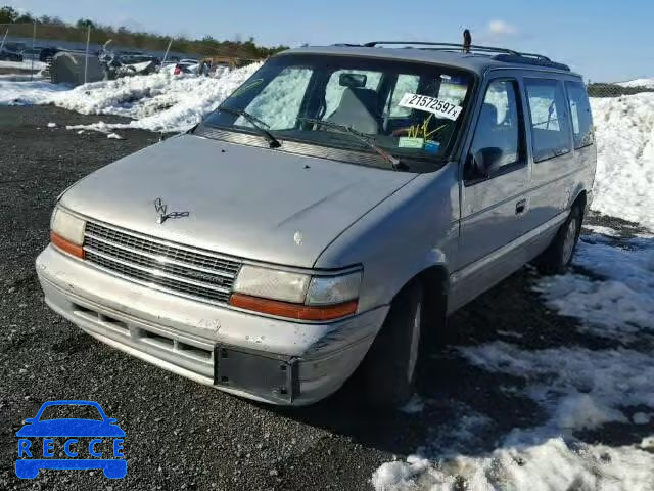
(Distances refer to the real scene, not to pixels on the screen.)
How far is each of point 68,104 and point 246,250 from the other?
16754 millimetres

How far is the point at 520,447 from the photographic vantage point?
3260 millimetres

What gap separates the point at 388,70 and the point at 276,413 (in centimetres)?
227

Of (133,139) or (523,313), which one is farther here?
(133,139)

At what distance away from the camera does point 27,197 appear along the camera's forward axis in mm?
7246

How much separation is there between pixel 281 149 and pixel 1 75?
26.1 meters

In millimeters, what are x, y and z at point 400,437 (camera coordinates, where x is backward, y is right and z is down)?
(-3287, 370, 971)

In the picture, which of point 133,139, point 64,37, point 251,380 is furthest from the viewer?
point 64,37

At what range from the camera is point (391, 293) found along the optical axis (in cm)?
303

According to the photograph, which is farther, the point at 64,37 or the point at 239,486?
the point at 64,37

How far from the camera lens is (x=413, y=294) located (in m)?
3.29

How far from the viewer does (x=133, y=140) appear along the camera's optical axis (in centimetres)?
1288

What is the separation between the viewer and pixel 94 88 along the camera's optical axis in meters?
19.6

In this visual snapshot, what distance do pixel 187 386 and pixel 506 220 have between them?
2.34 m

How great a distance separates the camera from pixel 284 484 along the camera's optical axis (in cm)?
287

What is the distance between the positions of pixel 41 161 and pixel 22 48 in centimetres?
3237

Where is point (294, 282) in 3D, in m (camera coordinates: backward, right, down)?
(-2.75, -0.14, 0.16)

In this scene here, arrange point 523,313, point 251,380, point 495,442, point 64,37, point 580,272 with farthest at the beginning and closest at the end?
point 64,37, point 580,272, point 523,313, point 495,442, point 251,380

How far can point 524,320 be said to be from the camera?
16.6 ft

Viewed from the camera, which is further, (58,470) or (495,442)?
(495,442)

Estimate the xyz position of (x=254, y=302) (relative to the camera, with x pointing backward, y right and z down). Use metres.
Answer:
(-2.78, -0.31, 0.24)

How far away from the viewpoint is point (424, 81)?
4.07 meters

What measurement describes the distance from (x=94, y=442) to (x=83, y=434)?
0.09 meters
